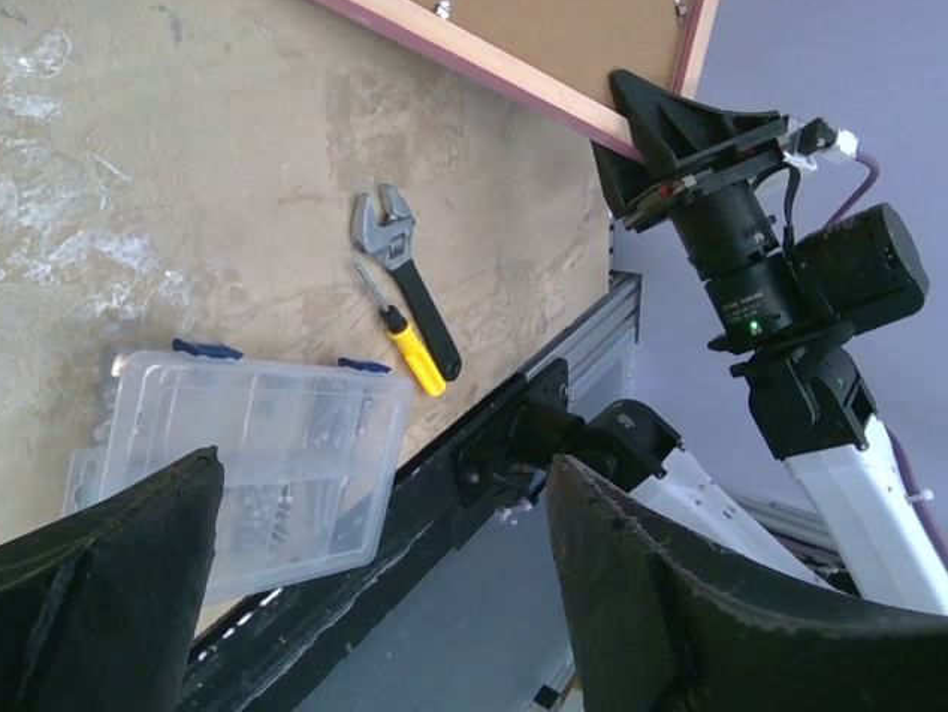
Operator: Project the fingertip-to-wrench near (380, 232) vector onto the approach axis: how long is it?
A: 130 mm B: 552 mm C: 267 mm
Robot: C
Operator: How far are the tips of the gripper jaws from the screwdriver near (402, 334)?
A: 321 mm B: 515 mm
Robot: A
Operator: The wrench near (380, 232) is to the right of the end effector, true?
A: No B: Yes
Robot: A
